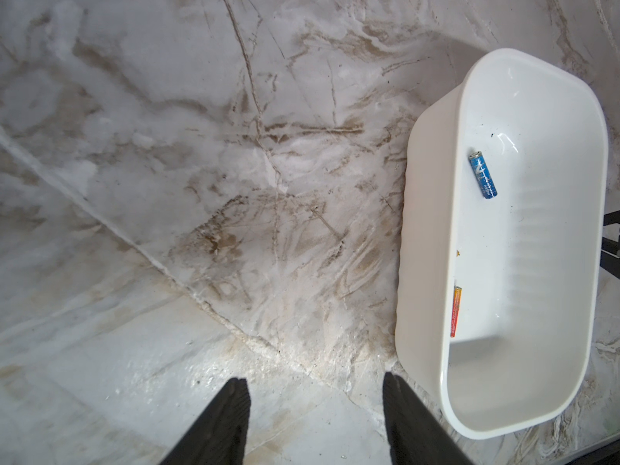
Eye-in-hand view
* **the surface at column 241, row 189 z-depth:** 0.18 meters
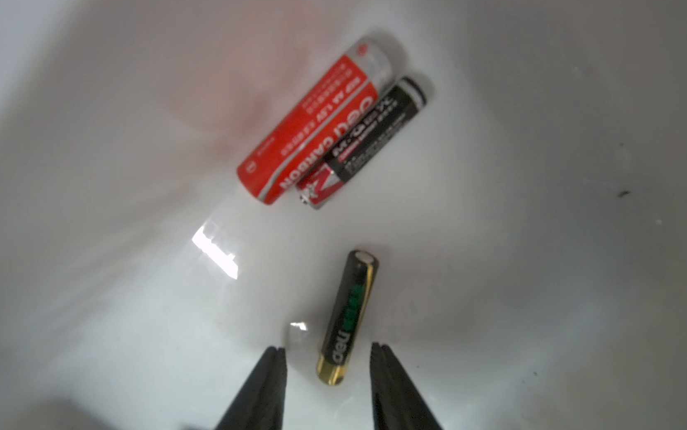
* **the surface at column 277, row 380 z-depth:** 0.09 meters
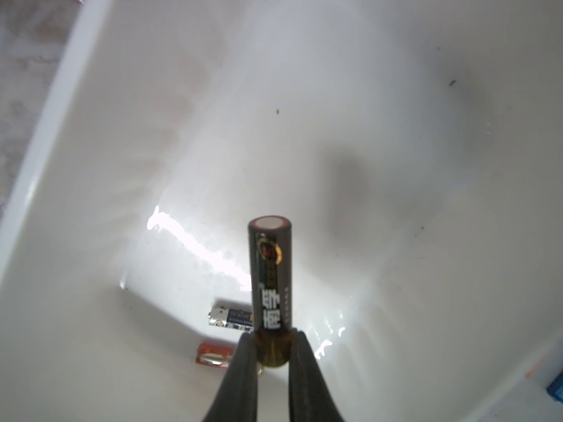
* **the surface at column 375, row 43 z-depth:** 0.11 meters
